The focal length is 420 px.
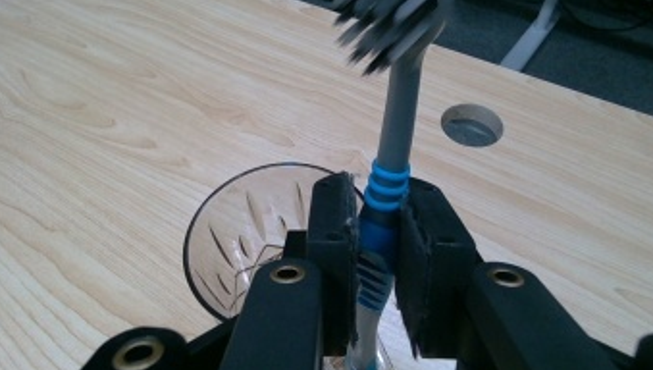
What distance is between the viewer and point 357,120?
0.348m

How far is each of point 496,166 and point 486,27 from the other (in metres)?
1.438

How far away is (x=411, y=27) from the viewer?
0.239 feet

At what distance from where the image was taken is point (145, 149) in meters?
0.340

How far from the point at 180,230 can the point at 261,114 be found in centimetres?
12.2

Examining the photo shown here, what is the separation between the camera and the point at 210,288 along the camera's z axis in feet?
0.598

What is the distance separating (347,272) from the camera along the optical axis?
7.9cm

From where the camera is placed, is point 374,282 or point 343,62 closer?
point 374,282

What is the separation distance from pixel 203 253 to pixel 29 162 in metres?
0.246

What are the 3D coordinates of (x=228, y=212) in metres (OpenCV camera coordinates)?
(-0.044, 0.013, 0.191)

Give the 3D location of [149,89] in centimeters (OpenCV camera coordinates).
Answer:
(-16.0, -8.6, 38.5)

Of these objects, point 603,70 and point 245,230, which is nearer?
point 245,230

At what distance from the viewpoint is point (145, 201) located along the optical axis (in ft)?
1.008

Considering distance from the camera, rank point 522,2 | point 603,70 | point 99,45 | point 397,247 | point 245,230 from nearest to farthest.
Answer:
point 397,247, point 245,230, point 99,45, point 603,70, point 522,2

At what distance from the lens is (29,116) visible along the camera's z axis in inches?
14.59

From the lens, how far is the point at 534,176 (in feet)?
0.994

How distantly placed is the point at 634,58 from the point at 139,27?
5.296 ft

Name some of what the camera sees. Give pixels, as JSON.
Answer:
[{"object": "glass mug", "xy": [243, 241]}]
